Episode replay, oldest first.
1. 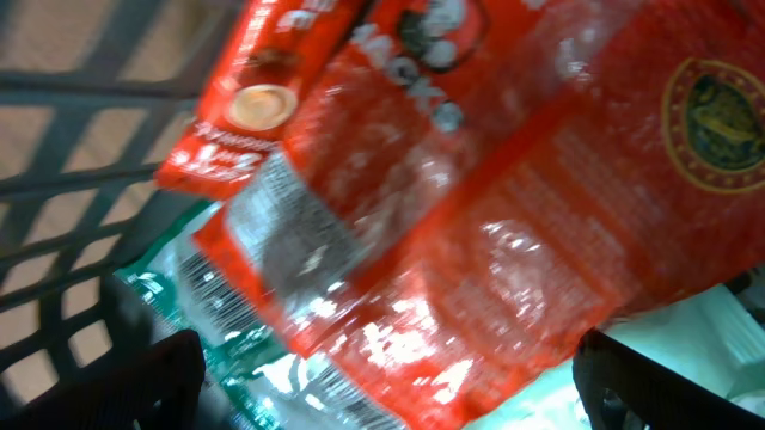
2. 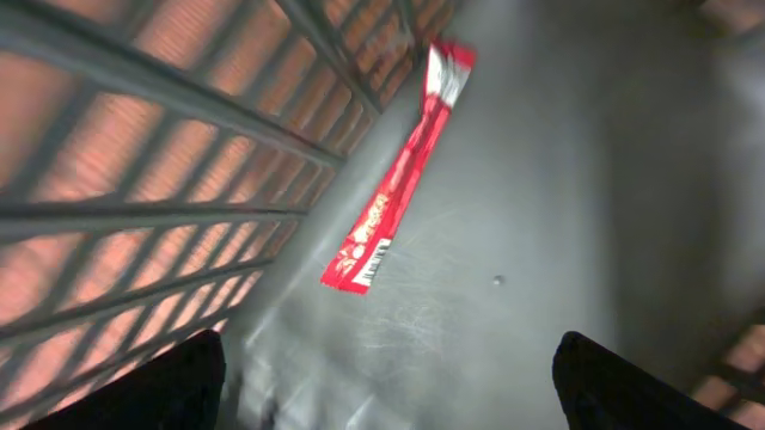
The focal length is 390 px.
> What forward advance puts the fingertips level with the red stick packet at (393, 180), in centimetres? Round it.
About 14 cm.
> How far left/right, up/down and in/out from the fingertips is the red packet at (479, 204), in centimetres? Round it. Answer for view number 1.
2 cm to the right / 4 cm up / 1 cm forward.
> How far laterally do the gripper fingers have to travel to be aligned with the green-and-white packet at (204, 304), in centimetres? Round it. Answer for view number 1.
7 cm to the left.
